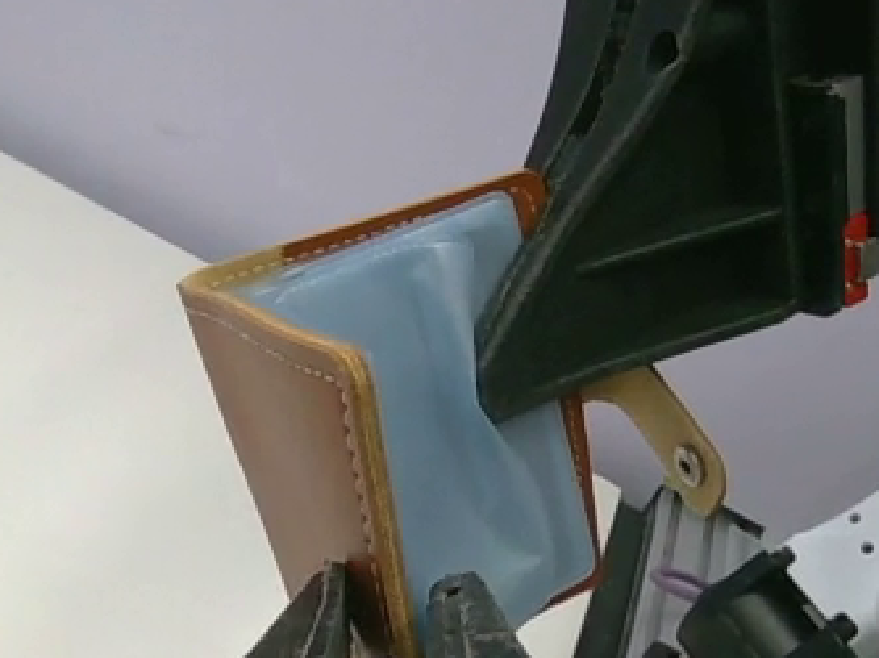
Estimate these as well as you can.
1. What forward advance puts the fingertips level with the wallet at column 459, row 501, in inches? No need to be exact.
2in
